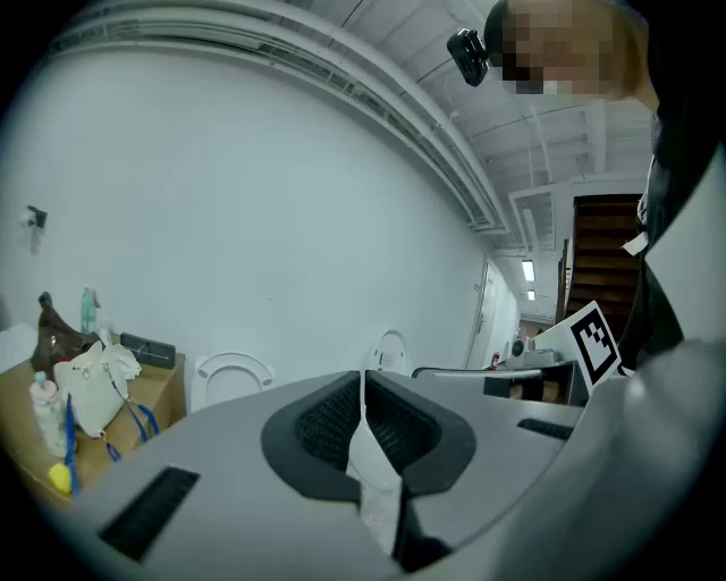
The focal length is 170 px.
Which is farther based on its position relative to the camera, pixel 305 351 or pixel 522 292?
pixel 522 292

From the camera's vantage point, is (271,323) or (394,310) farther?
(394,310)

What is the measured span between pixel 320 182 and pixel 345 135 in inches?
20.07

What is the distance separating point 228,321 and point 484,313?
3.61 metres

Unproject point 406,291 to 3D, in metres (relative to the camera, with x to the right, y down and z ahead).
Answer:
(0.379, 0.019, 1.497)

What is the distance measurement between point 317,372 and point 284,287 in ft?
1.96

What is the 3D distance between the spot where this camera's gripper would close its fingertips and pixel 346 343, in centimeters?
112.1

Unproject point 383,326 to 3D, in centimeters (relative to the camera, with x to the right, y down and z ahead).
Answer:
(16.2, 30.2, 136.3)

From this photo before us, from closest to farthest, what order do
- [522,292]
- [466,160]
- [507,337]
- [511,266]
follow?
[466,160], [511,266], [522,292], [507,337]

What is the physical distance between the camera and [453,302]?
202.9 cm

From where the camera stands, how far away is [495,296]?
3.12 meters

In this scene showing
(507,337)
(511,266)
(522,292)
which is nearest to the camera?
(511,266)

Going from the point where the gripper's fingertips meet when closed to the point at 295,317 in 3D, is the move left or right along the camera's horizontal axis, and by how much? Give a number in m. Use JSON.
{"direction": "left", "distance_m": 0.410}

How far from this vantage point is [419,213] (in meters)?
1.56

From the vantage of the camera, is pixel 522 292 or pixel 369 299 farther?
pixel 522 292

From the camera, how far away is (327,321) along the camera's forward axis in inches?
42.59

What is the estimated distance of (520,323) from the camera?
4.35m

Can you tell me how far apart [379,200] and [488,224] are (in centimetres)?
185.0

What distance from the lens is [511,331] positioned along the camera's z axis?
4.46m

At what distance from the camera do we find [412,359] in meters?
1.61

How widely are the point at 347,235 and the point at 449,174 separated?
1498 mm

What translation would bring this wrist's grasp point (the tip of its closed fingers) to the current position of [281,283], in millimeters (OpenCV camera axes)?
(-469, -86, 802)

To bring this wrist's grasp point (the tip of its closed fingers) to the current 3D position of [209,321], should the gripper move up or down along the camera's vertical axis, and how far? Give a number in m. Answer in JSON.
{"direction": "down", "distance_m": 0.115}

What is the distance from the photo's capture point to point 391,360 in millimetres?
1295

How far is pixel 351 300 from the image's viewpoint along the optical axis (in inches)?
46.34

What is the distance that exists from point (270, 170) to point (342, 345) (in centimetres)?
120.1

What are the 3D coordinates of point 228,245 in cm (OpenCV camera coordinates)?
(-69.7, -22.3, 73.7)
